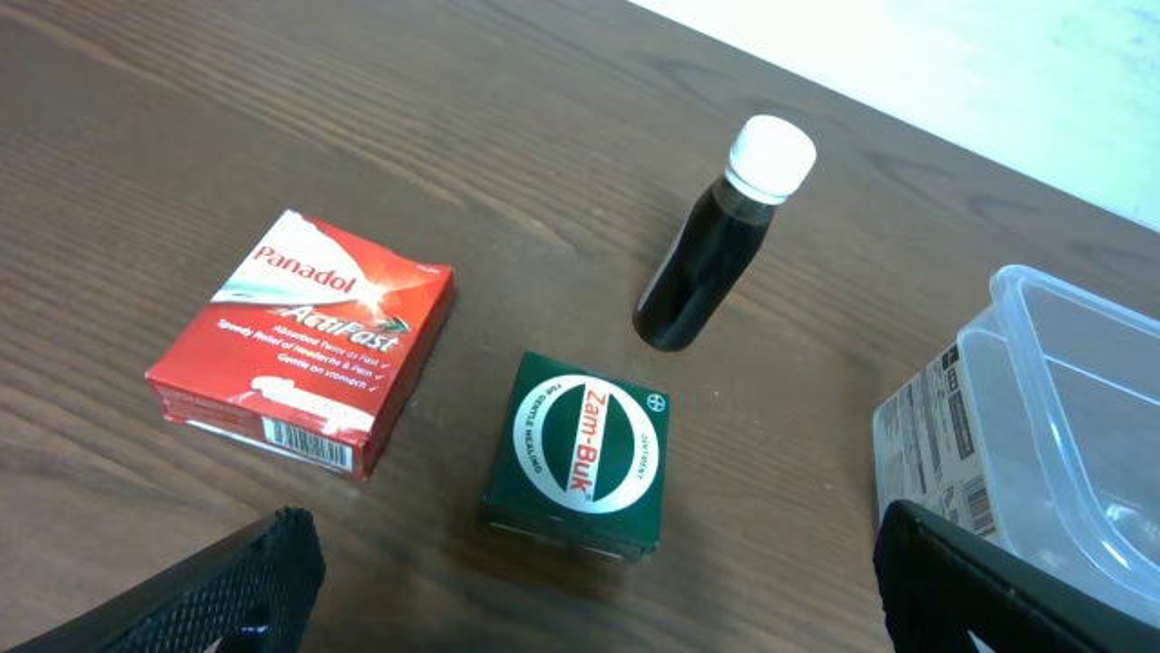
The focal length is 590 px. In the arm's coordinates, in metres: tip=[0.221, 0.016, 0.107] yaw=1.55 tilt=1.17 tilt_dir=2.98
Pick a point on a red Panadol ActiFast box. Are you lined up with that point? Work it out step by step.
Red Panadol ActiFast box: pixel (287, 372)
Where the gripper would land if lowered straight down: below the picture
Gap right in the picture ≈ -0.073 m
Gap up in the picture ≈ 0.078 m
Picture right, in the arm's axes = (cos(yaw), sin(yaw)) = (cos(1.55), sin(1.55)) = (0.021, 1.000)
Picture up, in the arm's axes = (-sin(yaw), cos(yaw)) = (-1.000, 0.021)
Move = gap right × picture right + gap up × picture up = -0.073 × (0.021, 1.000) + 0.078 × (-1.000, 0.021) = (-0.080, -0.071) m
New position = tip + move = (0.221, 0.016) + (-0.080, -0.071) = (0.141, -0.055) m
Distance to move = √((-0.080)² + (-0.071)²) = 0.107 m
Lined up (within 0.02 m)? 0.107 ≥ 0.02, so no
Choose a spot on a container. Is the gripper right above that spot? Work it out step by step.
Container: pixel (1017, 434)
Where the gripper would land if lowered straight down: below the picture
Gap right in the picture ≈ 0.180 m
Gap up in the picture ≈ 0.072 m
Picture right, in the arm's axes = (cos(yaw), sin(yaw)) = (cos(1.55), sin(1.55)) = (0.021, 1.000)
Picture up, in the arm's axes = (-sin(yaw), cos(yaw)) = (-1.000, 0.021)
Move = gap right × picture right + gap up × picture up = 0.180 × (0.021, 1.000) + 0.072 × (-1.000, 0.021) = (-0.068, 0.182) m
New position = tip + move = (0.221, 0.016) + (-0.068, 0.182) = (0.153, 0.198) m
Distance to move = √((-0.068)² + 0.182²) = 0.194 m
Lined up (within 0.02 m)? 0.194 ≥ 0.02, so no
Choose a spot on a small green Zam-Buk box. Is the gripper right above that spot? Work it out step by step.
Small green Zam-Buk box: pixel (577, 470)
Where the gripper would land if lowered straight down: below the picture
Gap right in the picture ≈ 0.029 m
Gap up in the picture ≈ 0.061 m
Picture right, in the arm's axes = (cos(yaw), sin(yaw)) = (cos(1.55), sin(1.55)) = (0.021, 1.000)
Picture up, in the arm's axes = (-sin(yaw), cos(yaw)) = (-1.000, 0.021)
Move = gap right × picture right + gap up × picture up = 0.029 × (0.021, 1.000) + 0.061 × (-1.000, 0.021) = (-0.060, 0.030) m
New position = tip + move = (0.221, 0.016) + (-0.060, 0.030) = (0.161, 0.046) m
Distance to move = √((-0.060)² + 0.030²) = 0.067 m
Lined up (within 0.02 m)? 0.067 ≥ 0.02, so no
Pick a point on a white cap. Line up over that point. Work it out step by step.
White cap: pixel (771, 155)
Where the gripper would land if lowered straight down: below the picture
Gap right in the picture ≈ 0.077 m
Gap up in the picture ≈ 0.154 m
Picture right, in the arm's axes = (cos(yaw), sin(yaw)) = (cos(1.55), sin(1.55)) = (0.021, 1.000)
Picture up, in the arm's axes = (-sin(yaw), cos(yaw)) = (-1.000, 0.021)
Move = gap right × picture right + gap up × picture up = 0.077 × (0.021, 1.000) + 0.154 × (-1.000, 0.021) = (-0.152, 0.080) m
New position = tip + move = (0.221, 0.016) + (-0.152, 0.080) = (0.069, 0.096) m
Distance to move = √((-0.152)² + 0.080²) = 0.172 m
Lined up already (within 0.02 m)? 0.172 ≥ 0.02, so no
